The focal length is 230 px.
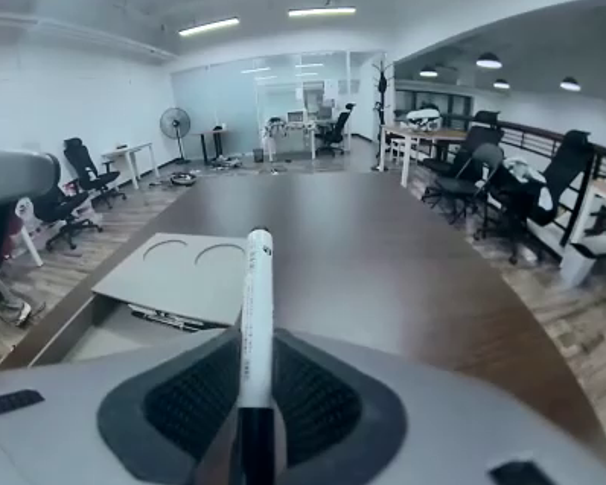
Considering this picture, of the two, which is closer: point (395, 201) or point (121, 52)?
point (395, 201)

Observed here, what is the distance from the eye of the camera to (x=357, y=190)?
74.5 cm

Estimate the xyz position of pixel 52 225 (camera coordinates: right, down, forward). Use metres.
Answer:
(-2.910, -0.131, 1.727)

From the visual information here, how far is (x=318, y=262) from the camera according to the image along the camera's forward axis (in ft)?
1.385

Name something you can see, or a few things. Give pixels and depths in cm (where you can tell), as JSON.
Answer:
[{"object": "marker", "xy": [255, 324]}, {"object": "dark pen", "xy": [166, 320], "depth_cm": 27.0}]

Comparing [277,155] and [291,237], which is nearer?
[291,237]

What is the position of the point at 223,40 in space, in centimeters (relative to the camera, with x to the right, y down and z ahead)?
(-158.6, -450.8, 377.3)

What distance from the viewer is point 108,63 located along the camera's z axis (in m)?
2.407

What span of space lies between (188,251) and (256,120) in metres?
5.345

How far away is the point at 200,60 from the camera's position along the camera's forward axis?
13.032 feet

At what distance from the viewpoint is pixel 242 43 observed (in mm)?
3853

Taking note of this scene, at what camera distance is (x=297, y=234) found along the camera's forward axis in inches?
19.93

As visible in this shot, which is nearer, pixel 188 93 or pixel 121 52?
pixel 121 52

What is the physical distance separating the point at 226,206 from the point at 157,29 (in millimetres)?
5810

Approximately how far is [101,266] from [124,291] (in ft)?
0.682

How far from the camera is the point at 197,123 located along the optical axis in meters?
4.747

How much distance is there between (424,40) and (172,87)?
5.452m

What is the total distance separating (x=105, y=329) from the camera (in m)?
0.245
